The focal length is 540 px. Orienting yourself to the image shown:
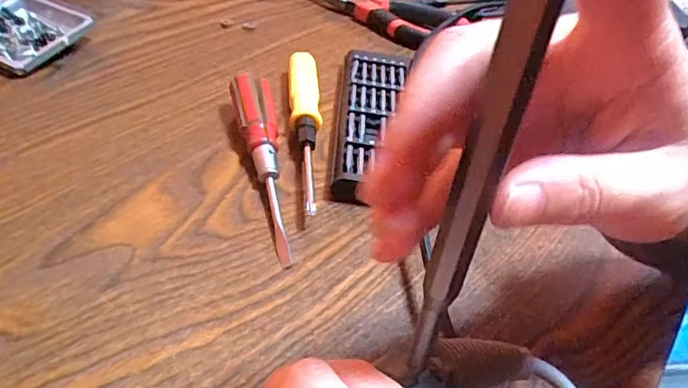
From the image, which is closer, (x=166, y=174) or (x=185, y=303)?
(x=185, y=303)

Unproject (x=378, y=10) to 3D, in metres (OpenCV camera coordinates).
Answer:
(0.029, -0.158, 0.467)

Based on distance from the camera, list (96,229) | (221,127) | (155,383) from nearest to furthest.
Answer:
1. (155,383)
2. (96,229)
3. (221,127)

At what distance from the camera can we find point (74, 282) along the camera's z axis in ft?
0.80

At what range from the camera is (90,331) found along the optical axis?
0.23 meters

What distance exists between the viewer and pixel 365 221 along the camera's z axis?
0.30 meters

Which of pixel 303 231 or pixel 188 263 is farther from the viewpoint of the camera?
pixel 303 231

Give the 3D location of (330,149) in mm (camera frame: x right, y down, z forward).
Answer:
(-8, -27, 339)

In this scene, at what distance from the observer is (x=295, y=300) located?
0.26 meters

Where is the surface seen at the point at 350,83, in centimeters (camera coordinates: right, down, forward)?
(0.5, -7.7, 38.1)

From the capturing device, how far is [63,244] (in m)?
0.26

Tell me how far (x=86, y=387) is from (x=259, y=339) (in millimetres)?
69

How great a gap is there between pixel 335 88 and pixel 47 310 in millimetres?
239

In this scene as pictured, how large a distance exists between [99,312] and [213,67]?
214mm

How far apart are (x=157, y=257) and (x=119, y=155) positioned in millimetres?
81

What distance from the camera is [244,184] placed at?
1.015ft

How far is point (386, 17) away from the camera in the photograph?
0.47 metres

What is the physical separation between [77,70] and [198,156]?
0.384ft

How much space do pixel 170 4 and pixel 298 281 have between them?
297 mm

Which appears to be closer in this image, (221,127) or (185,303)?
(185,303)

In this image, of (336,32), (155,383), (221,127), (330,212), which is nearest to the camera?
(155,383)

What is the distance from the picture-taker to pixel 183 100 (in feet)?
1.18

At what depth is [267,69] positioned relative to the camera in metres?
0.40
